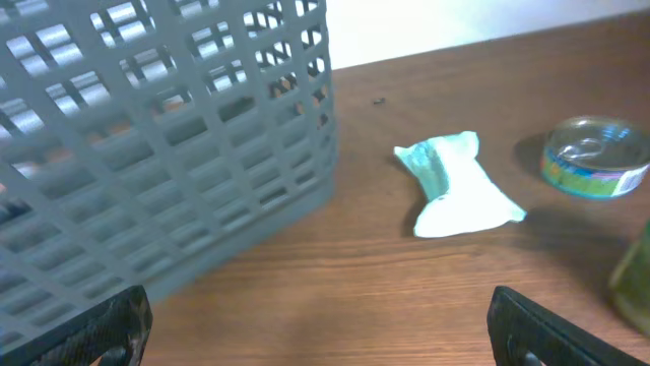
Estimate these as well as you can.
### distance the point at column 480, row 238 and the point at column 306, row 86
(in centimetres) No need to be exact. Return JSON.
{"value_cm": 19}

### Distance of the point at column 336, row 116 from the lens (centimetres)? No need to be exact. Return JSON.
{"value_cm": 48}

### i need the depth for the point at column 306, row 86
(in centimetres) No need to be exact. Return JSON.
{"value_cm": 24}

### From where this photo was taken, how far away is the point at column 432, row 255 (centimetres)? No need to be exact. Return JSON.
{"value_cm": 27}

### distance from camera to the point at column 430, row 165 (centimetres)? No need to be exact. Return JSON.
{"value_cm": 31}

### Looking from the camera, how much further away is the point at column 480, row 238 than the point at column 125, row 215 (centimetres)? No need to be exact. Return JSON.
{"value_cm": 5}

